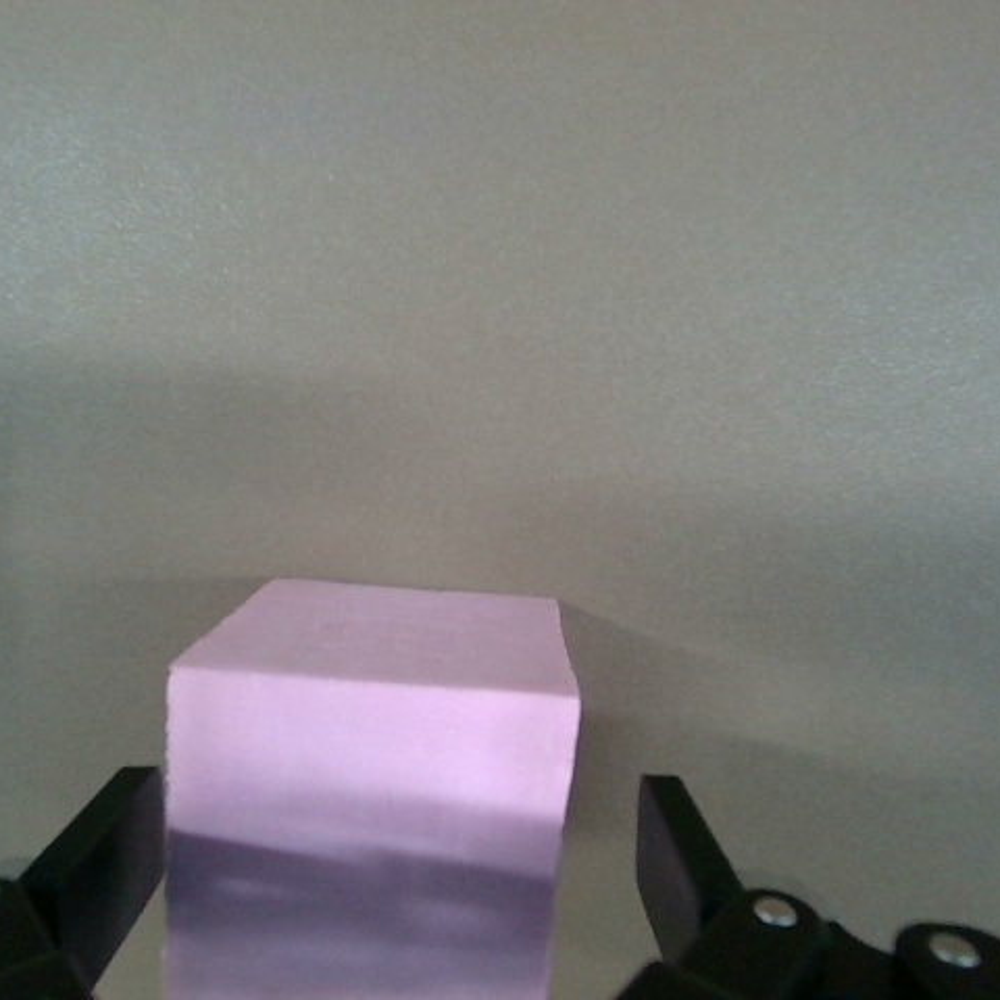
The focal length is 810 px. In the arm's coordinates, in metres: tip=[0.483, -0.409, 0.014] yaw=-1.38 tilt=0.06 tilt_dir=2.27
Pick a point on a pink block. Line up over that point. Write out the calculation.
Pink block: pixel (373, 738)
Where the gripper would land: (401, 814)
Error right in the picture ≈ 0.003 m
Error up in the picture ≈ 0.035 m
Picture right, in the arm's axes = (cos(yaw), sin(yaw)) = (cos(-1.38), sin(-1.38)) = (0.190, -0.982)
Picture up, in the arm's axes = (-sin(yaw), cos(yaw)) = (0.982, 0.190)
Move = error right × picture right + error up × picture up = 0.003 × (0.190, -0.982) + 0.035 × (0.982, 0.190) = (0.035, 0.004) m
Target = tip + move = (0.483, -0.409) + (0.035, 0.004) = (0.518, -0.405) m
Distance to move = √(0.035² + 0.004²) = 0.035 m
Lined up to begin with (within 0.02 m)? 0.035 ≥ 0.02, so no
